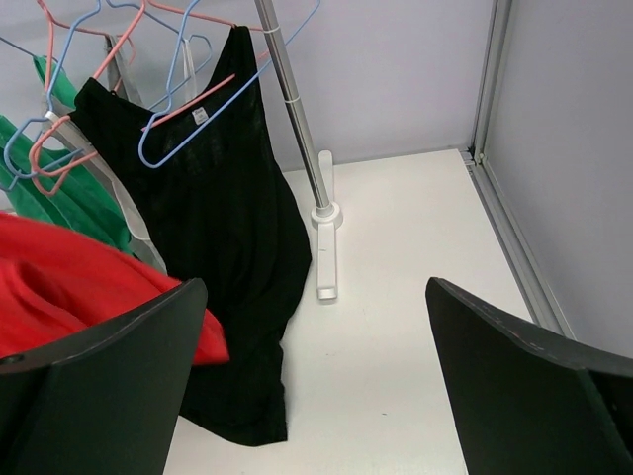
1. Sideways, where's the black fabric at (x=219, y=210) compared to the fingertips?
Left 141 mm.
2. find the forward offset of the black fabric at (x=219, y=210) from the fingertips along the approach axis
308 mm.
